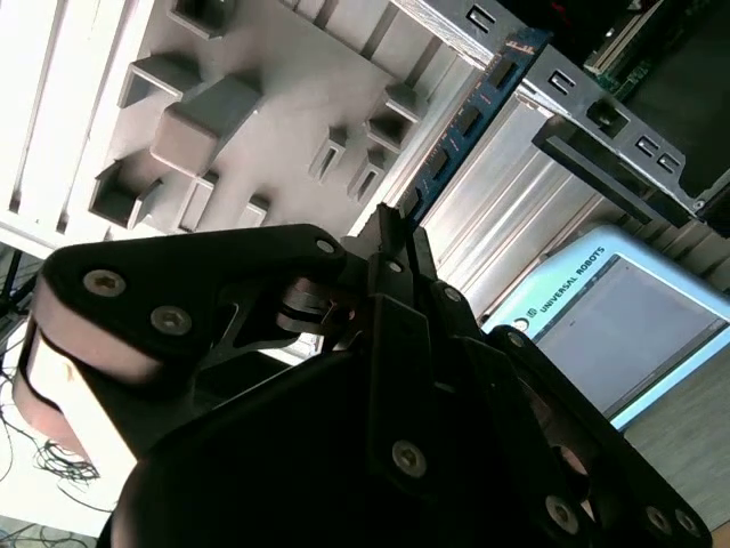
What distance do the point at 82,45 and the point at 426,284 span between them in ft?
1.124

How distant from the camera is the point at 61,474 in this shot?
168.7 centimetres

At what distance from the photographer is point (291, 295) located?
0.112 metres

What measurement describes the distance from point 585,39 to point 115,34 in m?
0.319

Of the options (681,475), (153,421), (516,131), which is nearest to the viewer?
(153,421)

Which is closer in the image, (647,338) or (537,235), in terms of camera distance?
(537,235)

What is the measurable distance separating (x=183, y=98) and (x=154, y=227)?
0.136 metres

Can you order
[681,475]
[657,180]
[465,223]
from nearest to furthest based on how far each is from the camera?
[657,180] < [465,223] < [681,475]

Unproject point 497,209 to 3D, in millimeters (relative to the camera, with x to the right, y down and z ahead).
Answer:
(121, -55, 406)

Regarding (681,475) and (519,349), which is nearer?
(519,349)

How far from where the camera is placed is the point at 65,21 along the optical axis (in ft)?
1.048

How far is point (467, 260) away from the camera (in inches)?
17.09

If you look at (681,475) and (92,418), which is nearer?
(92,418)

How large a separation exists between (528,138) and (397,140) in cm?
11.9

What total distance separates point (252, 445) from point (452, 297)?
0.079m

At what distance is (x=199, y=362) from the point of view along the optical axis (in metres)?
0.074

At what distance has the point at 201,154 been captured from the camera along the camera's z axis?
8.97 inches

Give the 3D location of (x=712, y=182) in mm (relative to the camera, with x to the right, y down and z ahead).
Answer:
(174, -44, 223)

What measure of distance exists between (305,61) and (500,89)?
0.226m

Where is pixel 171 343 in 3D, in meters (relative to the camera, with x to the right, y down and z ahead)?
(-0.031, 0.012, 0.072)

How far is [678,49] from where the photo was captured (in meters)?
0.320

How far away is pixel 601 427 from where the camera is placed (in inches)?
4.02

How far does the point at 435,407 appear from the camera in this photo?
79 mm
